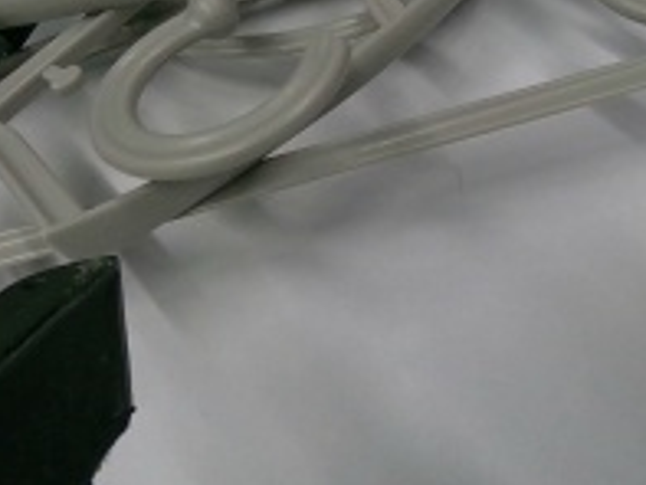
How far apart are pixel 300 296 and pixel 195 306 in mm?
28

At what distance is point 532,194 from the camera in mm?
193

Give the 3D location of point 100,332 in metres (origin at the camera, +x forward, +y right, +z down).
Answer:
(0.075, -0.022, 0.009)

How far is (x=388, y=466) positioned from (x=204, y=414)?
46 millimetres

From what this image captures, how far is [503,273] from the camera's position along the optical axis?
0.181 m

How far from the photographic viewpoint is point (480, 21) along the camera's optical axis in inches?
9.23

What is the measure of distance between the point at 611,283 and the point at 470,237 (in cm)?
3.8

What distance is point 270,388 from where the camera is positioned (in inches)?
6.88

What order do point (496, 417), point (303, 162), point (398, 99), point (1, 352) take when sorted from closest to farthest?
point (1, 352), point (496, 417), point (303, 162), point (398, 99)

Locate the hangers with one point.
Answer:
[227, 116]

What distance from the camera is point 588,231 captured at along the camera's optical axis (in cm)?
18.4

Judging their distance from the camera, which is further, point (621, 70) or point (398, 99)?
point (398, 99)

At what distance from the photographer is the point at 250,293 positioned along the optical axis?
191 mm

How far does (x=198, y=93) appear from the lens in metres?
0.236

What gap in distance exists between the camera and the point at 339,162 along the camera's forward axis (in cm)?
18.2

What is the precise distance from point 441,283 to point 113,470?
90mm

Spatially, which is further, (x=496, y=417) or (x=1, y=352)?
(x=496, y=417)

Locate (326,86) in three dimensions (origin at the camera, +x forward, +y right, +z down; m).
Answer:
(0.183, 0.001, -0.040)
